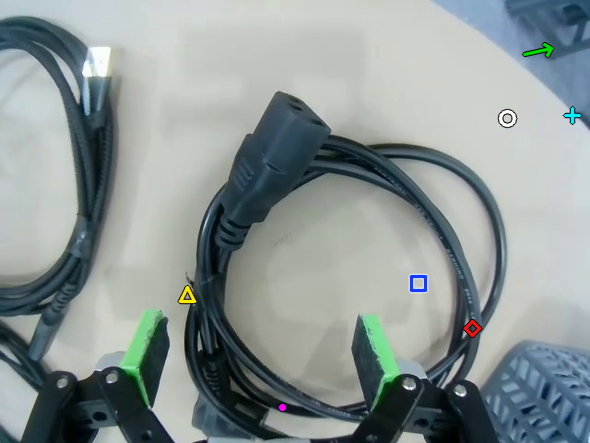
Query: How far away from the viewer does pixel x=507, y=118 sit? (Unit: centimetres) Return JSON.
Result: {"value_cm": 13.9}
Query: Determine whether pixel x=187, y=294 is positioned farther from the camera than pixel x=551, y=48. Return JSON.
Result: {"value": false}
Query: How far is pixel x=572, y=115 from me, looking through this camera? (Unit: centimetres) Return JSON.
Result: {"value_cm": 14.0}
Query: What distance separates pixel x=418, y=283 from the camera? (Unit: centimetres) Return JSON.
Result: {"value_cm": 16.0}
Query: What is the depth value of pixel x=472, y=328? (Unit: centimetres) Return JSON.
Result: {"value_cm": 15.0}
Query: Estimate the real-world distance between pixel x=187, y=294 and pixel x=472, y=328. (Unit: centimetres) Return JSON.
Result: {"value_cm": 14.3}
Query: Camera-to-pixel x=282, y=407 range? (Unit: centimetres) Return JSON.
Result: {"value_cm": 16.9}
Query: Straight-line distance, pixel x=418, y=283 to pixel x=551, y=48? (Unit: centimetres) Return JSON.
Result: {"value_cm": 138.9}
